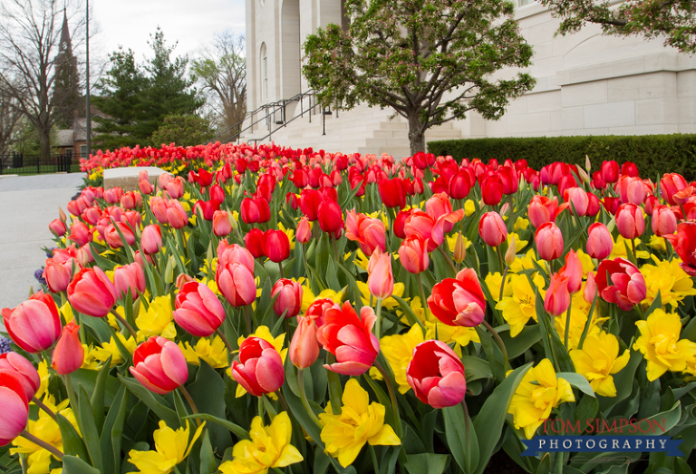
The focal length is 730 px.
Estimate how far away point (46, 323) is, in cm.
78.6
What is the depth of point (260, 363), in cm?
74.4
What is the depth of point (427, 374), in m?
0.739
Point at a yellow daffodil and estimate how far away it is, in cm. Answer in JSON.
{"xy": [355, 425], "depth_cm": 76.5}
